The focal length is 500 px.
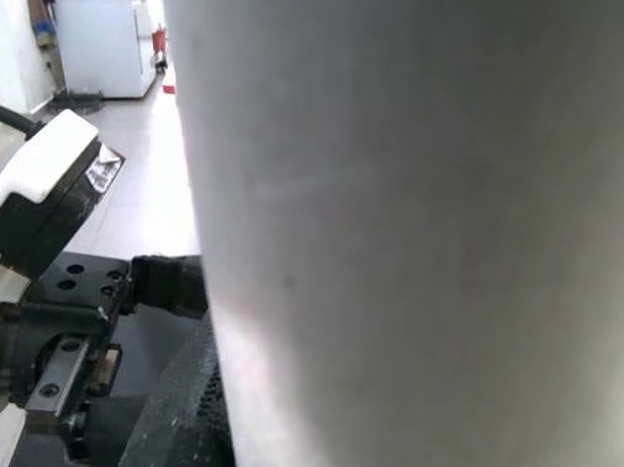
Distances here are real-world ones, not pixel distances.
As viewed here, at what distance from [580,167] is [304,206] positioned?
0.02 metres

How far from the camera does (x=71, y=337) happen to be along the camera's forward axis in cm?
18.3

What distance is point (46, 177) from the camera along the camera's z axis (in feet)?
0.50

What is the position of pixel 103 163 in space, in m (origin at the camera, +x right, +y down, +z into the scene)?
(-0.071, -0.024, 0.171)

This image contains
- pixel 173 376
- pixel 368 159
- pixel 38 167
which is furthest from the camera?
pixel 38 167

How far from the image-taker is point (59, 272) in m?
0.19

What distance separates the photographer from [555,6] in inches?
1.39

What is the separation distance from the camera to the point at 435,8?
3.7 centimetres

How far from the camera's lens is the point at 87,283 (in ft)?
0.64

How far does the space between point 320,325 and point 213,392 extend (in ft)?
0.09

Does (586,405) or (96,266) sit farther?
(96,266)

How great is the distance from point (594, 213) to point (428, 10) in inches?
0.90

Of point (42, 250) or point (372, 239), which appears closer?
point (372, 239)

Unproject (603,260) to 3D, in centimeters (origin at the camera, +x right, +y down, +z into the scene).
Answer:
(2.7, 0.2, 4.5)

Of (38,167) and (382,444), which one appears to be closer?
(382,444)

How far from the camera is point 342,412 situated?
0.182 feet

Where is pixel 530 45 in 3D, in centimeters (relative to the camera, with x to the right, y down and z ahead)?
(1.7, -1.5, 3.7)

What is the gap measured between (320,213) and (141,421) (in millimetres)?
41

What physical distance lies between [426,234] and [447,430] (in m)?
0.02

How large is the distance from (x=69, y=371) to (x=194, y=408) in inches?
5.11

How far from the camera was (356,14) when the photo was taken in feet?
0.13

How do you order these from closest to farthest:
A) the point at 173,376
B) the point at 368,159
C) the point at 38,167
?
1. the point at 368,159
2. the point at 173,376
3. the point at 38,167

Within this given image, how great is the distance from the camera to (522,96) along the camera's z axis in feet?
0.13
